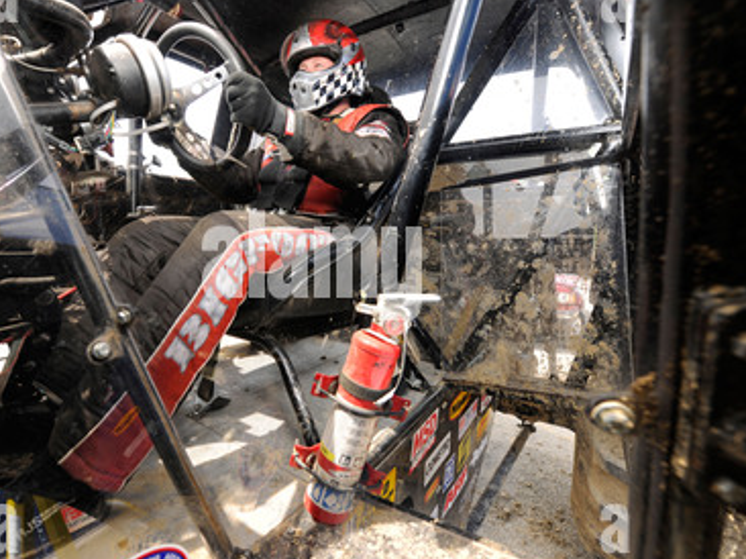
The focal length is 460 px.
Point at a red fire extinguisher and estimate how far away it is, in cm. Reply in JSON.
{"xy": [357, 407], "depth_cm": 79.5}
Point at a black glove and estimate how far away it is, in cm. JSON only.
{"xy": [255, 105], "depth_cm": 107.5}
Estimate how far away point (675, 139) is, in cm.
44.7
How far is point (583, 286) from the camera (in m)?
1.23
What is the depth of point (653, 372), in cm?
48.3
